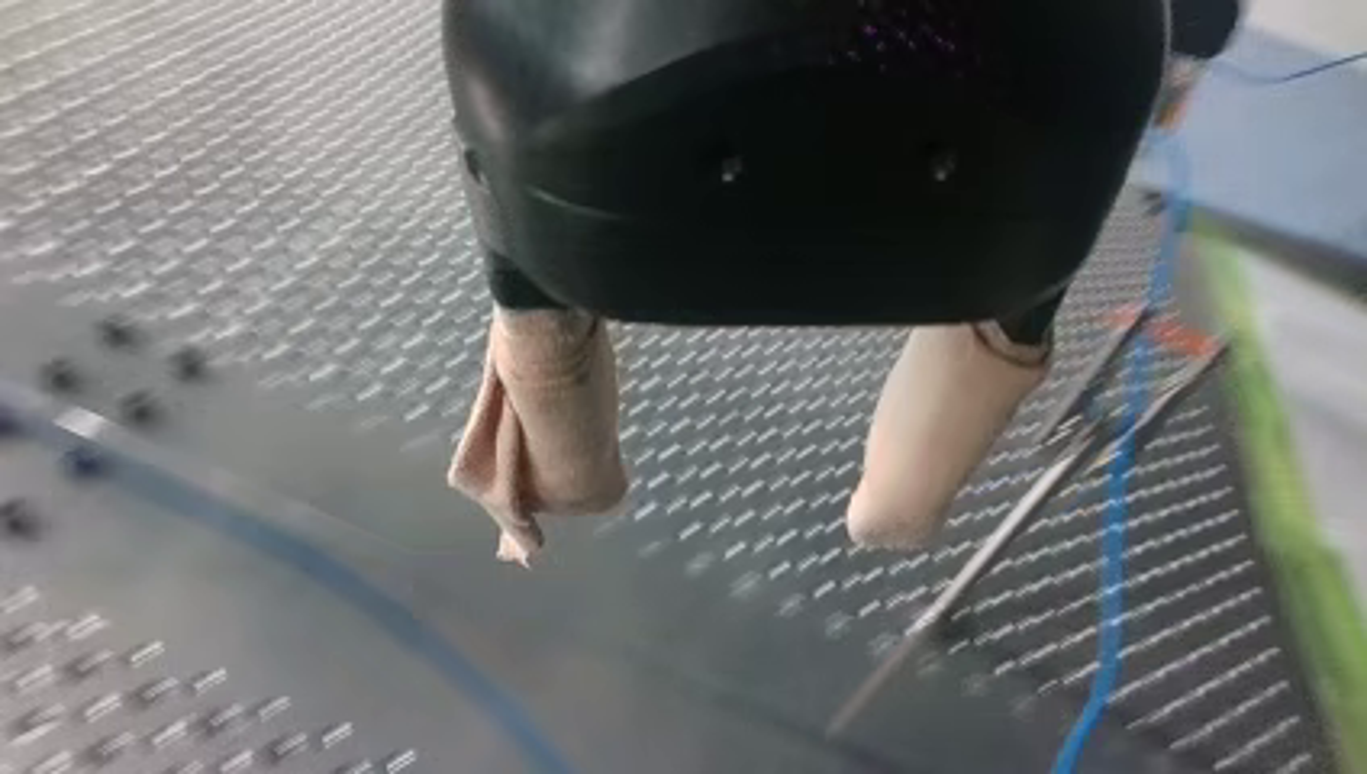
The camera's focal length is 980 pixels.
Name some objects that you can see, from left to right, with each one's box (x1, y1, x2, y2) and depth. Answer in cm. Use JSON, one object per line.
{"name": "blue cable", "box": [123, 461, 574, 774], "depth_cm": 32.9}
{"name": "metal rod", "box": [825, 342, 1228, 735], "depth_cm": 33.4}
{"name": "metal rod", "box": [1032, 306, 1154, 445], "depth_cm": 31.8}
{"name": "blue cable", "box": [1051, 129, 1190, 774], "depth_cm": 94.0}

